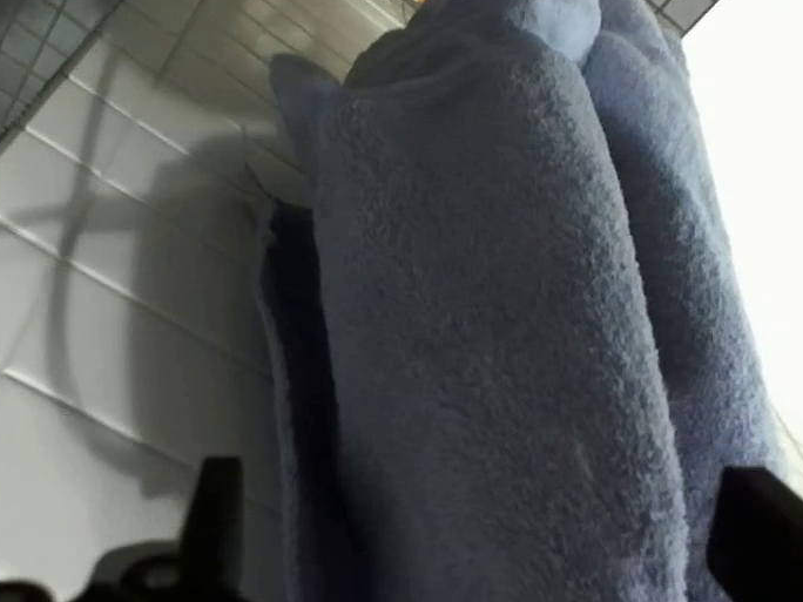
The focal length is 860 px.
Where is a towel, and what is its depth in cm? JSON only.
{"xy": [521, 383], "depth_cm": 24.7}
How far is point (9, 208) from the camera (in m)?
0.325
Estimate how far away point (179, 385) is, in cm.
31.8
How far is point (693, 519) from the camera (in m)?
0.255
